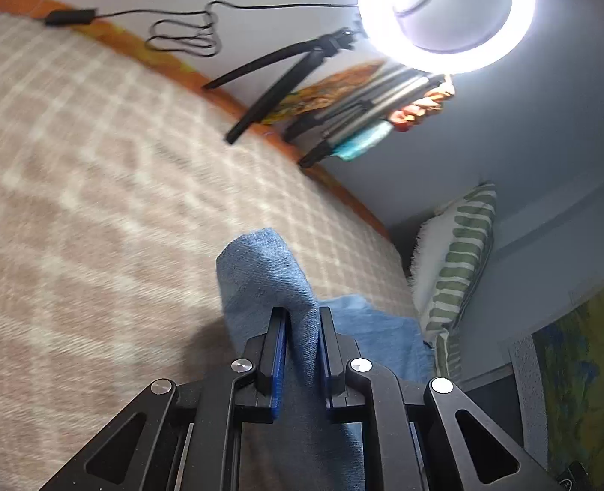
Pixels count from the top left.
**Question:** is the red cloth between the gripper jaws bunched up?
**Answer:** It's bunched up, but the cloth is blue, not red

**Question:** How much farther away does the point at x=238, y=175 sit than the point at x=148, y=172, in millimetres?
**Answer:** approximately 95 millimetres

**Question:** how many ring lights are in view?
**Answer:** Just one

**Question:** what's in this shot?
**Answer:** A gripper is holding up blue fabric over a beige checked surface, with a lit ring light, a tripod and a cushion in the background.

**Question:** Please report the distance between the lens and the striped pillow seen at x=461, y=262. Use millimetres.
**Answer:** approximately 671 millimetres

